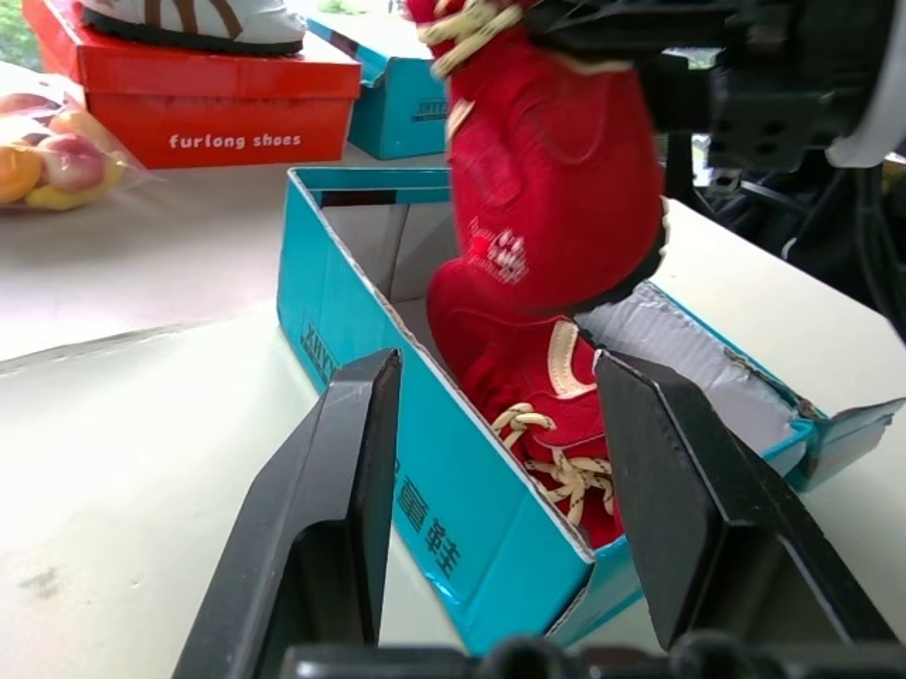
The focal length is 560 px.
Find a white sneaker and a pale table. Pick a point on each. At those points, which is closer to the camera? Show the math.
White sneaker: at (198, 21), depth ≈ 38.7 cm
Pale table: at (128, 467), depth ≈ 21.9 cm
Compare the depths: 21.9 < 38.7
Answer: pale table
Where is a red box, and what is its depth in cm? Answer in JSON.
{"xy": [214, 108], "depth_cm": 41.2}
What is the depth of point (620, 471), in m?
0.091
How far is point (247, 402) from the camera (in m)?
0.258
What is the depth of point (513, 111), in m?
0.154
